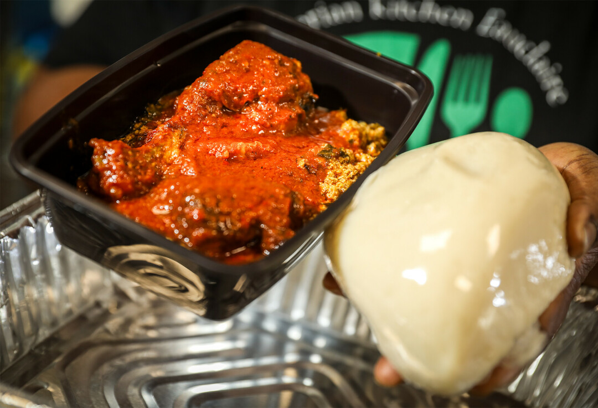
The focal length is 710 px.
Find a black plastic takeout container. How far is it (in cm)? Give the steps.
Pixel: (166, 75)
Endpoints: (50, 216), (399, 63)
Size in the image = √((399 − 50)² + (216 − 63)²) = 381 px
Actual size ≈ 19.5 cm
Distance from the camera = focal length × actual size / size in the image = 710 × 19.5 / 381 = 36.3 cm
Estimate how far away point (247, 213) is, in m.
0.328
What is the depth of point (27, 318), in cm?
46.7
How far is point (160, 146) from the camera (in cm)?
35.1
